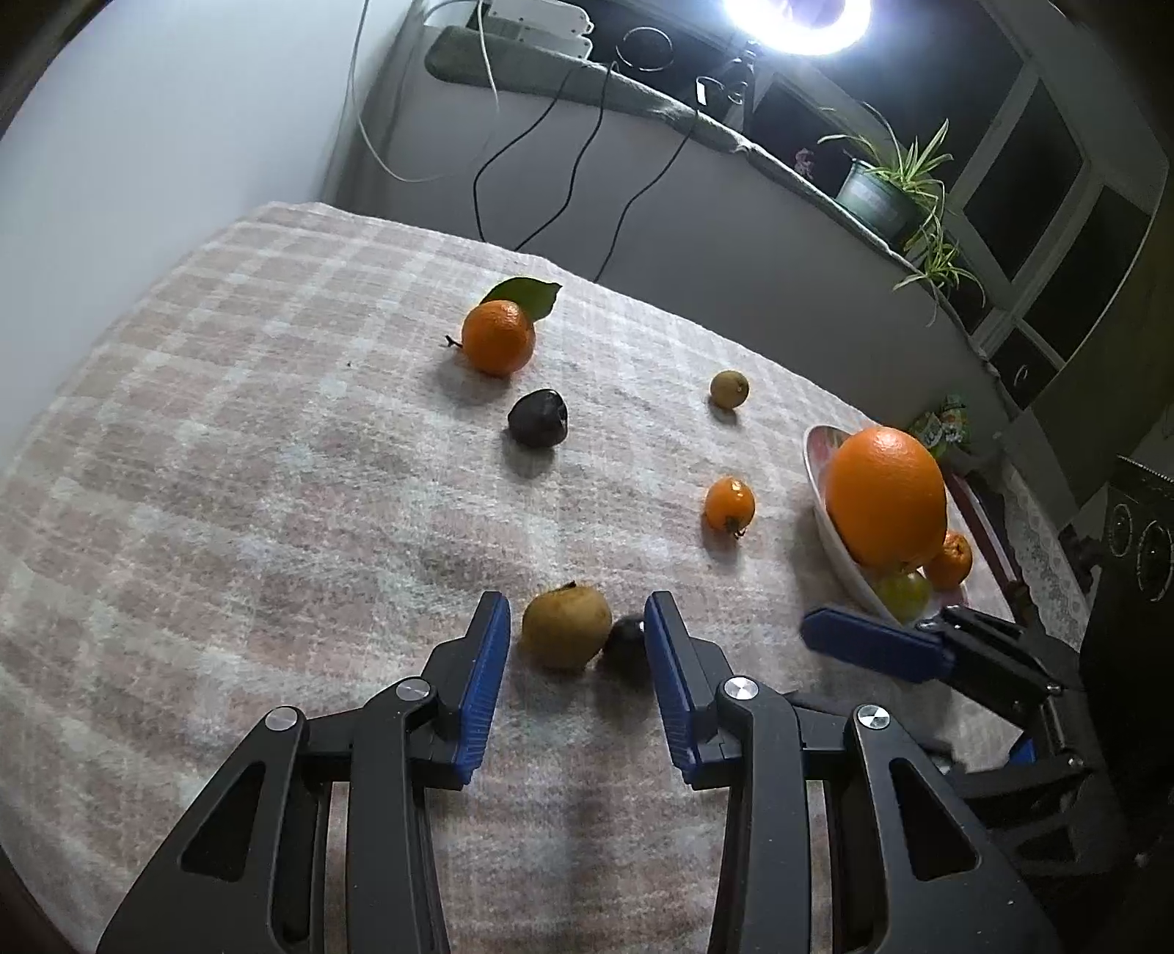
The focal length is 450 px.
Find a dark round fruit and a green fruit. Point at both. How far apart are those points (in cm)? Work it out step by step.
Dark round fruit: at (540, 415), depth ≈ 18.8 cm
Green fruit: at (569, 621), depth ≈ 12.5 cm
Gap in the image plane ≈ 6.9 cm
Depth gap = 18.8 - 12.5 = 6.3 cm
Total distance = sqrt(gap in the image plane^2 + depth gap^2) = sqrt(6.9^2 + 6.3^2) = 9.3 cm
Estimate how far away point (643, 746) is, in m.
0.13
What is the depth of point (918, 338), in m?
0.67
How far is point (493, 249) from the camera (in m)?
0.31
